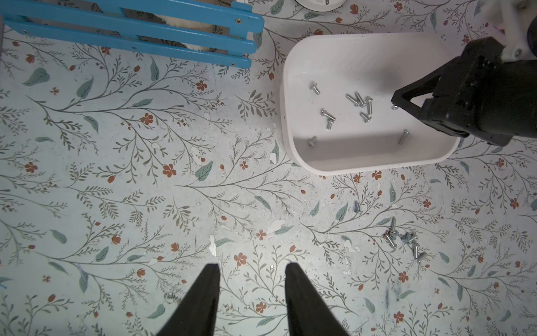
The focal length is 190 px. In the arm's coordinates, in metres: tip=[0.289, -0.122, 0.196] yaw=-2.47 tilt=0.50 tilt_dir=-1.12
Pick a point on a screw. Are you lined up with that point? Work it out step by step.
Screw: pixel (325, 113)
Going straight down, the gripper lands at: (242, 204)
Error right in the image ≈ 0.130 m
Error up in the image ≈ 0.132 m
Image right, in the arm's axes = (cos(yaw), sin(yaw)) = (cos(-2.47), sin(-2.47)) = (-0.783, -0.622)
Image up, in the arm's axes = (-sin(yaw), cos(yaw)) = (0.622, -0.783)
Move = error right · image right + error up · image up = 0.130 · (-0.783, -0.622) + 0.132 · (0.622, -0.783) = (-0.020, -0.184) m
Target = tip + move = (0.289, -0.122) + (-0.020, -0.184) = (0.269, -0.306) m
Length of the move = √((-0.020)² + (-0.184)²) = 0.185 m
Lined up (within 0.02 m)? 0.185 ≥ 0.02, so no
